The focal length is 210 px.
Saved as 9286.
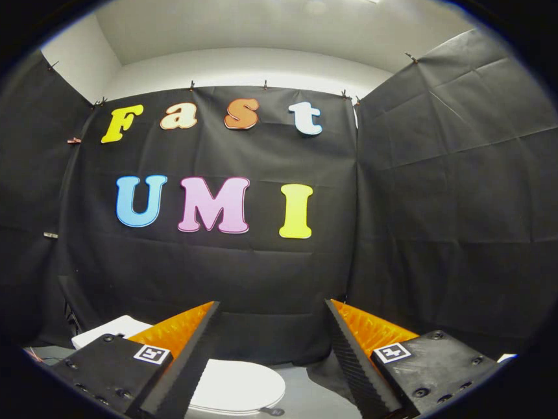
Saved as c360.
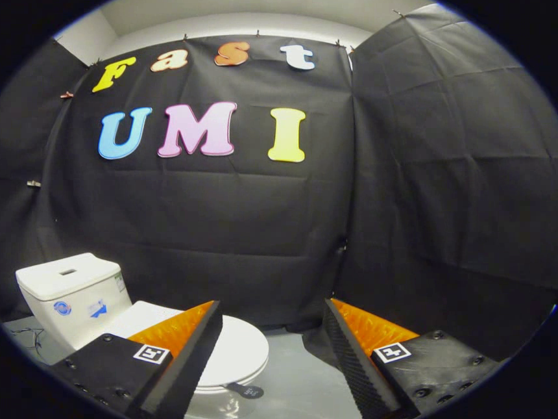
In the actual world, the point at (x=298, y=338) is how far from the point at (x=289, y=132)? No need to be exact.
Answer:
50 inches
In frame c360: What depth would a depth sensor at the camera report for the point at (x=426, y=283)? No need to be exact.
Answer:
22 inches
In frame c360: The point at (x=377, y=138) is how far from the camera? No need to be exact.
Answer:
33 inches
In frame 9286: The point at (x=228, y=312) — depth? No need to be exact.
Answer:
37 inches
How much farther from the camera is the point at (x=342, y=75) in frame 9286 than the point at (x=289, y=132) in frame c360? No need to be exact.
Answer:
19 inches
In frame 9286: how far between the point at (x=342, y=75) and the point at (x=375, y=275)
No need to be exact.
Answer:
72 inches
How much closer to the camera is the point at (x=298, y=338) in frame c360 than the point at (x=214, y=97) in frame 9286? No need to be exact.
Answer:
6 inches
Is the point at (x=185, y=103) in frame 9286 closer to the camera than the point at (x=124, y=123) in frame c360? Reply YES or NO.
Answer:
NO
